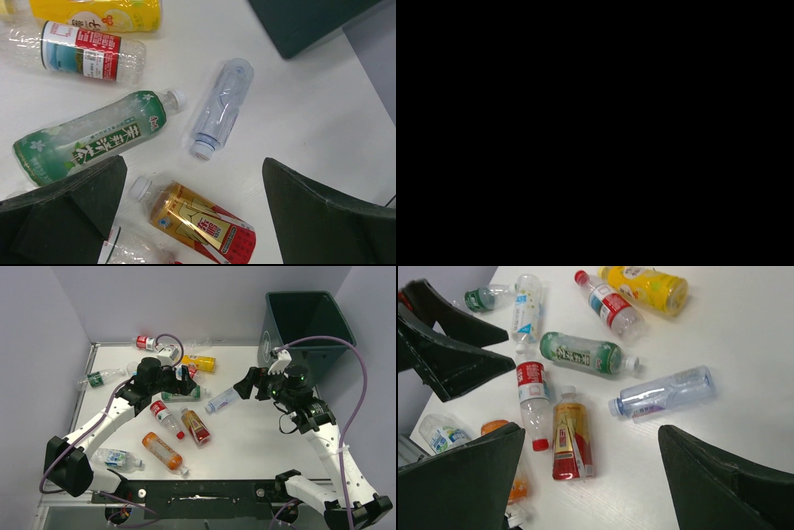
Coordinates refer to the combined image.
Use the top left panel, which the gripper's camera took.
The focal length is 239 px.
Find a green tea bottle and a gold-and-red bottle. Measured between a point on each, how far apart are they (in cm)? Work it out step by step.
Green tea bottle: at (90, 141), depth ≈ 28.2 cm
Gold-and-red bottle: at (200, 219), depth ≈ 30.4 cm
Difference in the image plane ≈ 16.6 cm
Depth difference = 30.4 − 28.2 = 2.2 cm
Total distance = √(difference in the image plane² + depth difference²) = √(16.6² + 2.2²) = 16.7 cm
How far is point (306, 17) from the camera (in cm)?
41.6
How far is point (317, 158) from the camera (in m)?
0.485
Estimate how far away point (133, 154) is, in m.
0.356
